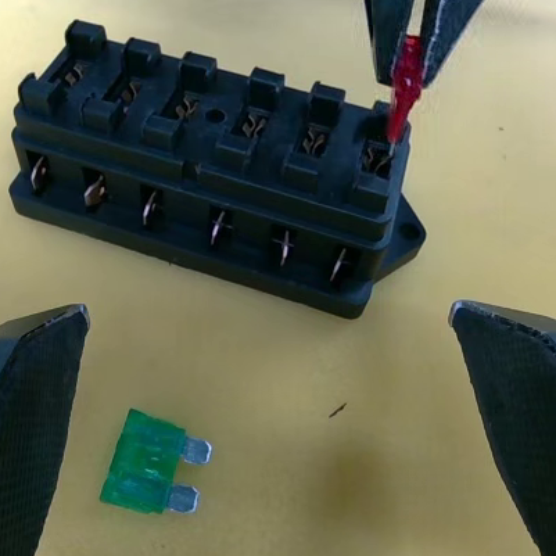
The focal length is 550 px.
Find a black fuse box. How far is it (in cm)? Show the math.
Position in the image: (211, 185)
Opposite edges: (18, 100), (421, 228)
Apparent span = √((421 − 18)² + (228 − 100)²) = 423 px
True span ≈ 10.5 cm
Distance = focal length × true span / apparent span = 550 × 10.5 / 423 = 13.7 cm
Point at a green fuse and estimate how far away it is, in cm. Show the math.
Position in the image: (144, 461)
Opposite edges: (144, 512), (173, 424)
Apparent span = √((173 − 144)² + (512 − 424)²) = 93 px
True span ≈ 1.7 cm
Distance = focal length × true span / apparent span = 550 × 1.7 / 93 = 10.1 cm
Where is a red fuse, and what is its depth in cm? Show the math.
Position in the image: (404, 82)
Opposite edges: (402, 130), (411, 35)
Apparent span = √((411 − 402)² + (130 − 35)²) = 95 px
True span ≈ 1.9 cm
Distance = focal length × true span / apparent span = 550 × 1.9 / 95 = 11.0 cm
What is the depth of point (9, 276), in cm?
13.8
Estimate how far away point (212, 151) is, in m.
0.125
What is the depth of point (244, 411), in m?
0.119
